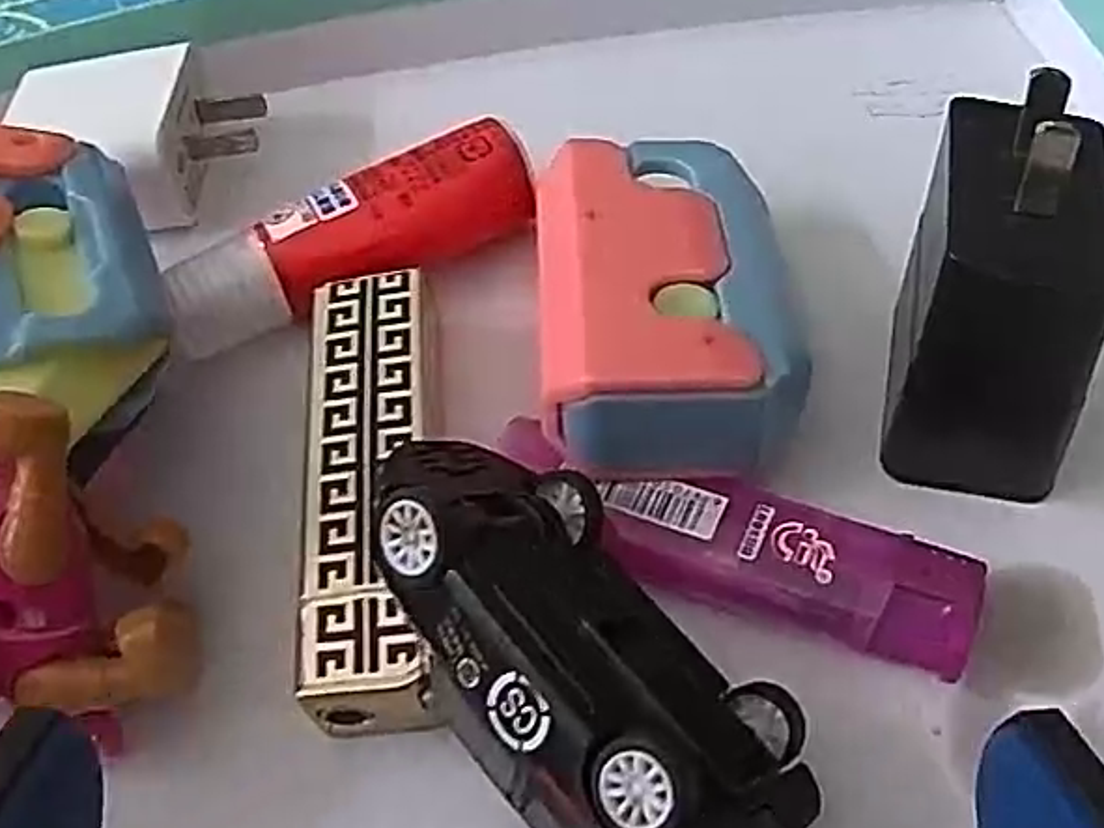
Q1. If this photo were flipped upside down, would the black toy car appear below the purple tube?
A1. no

Q2. In photo terms, if a rope tied to the purple tube is pulled rightwards, does the purple tube move toward the centre or away from the centre?
A2. away from the centre

Q3. If a crop mistakenly cut the purple tube out of the photo, which half was kept, left or right?
A3. left

